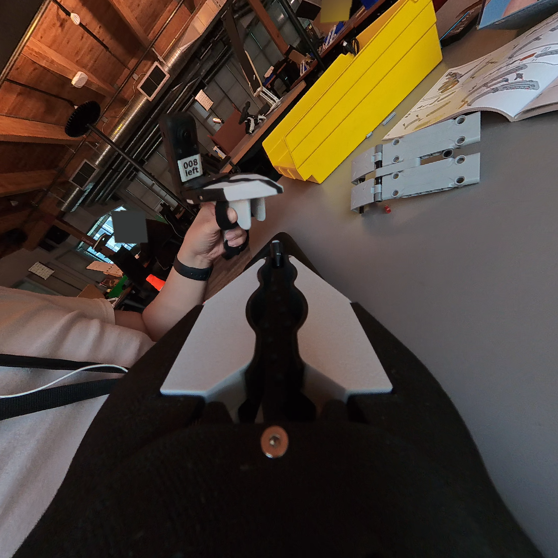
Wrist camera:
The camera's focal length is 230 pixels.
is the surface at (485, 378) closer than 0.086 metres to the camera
No.
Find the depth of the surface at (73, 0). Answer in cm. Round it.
336
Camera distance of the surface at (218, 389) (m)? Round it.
0.06
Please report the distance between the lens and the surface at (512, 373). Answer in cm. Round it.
11
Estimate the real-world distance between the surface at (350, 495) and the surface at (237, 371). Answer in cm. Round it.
4
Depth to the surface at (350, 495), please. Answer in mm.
43
